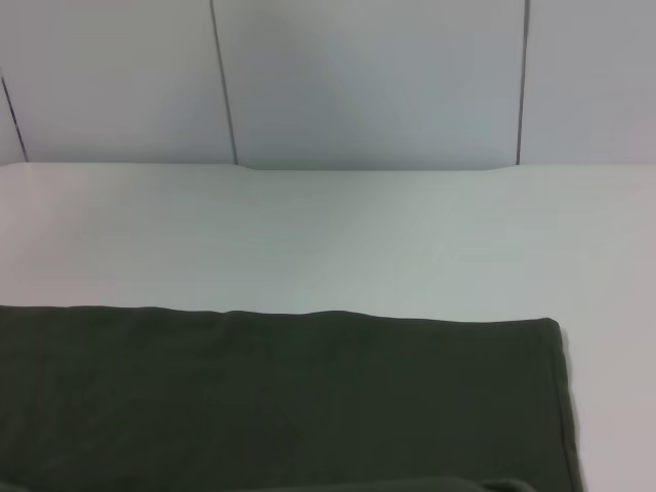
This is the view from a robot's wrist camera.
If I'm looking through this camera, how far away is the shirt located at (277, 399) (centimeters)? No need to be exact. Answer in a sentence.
The distance from the camera to the shirt located at (277, 399) is 43cm.
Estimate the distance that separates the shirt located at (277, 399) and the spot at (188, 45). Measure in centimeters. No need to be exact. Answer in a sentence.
As the crow flies, the shirt located at (277, 399) to the spot at (188, 45) is 60cm.
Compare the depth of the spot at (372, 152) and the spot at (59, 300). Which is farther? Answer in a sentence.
Between the spot at (59, 300) and the spot at (372, 152), the one that lies farther from the camera is the spot at (372, 152).
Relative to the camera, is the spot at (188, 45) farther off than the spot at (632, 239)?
yep
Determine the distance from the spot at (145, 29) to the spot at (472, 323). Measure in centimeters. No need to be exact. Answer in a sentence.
Taking depth into account, the spot at (145, 29) and the spot at (472, 323) are 64cm apart.
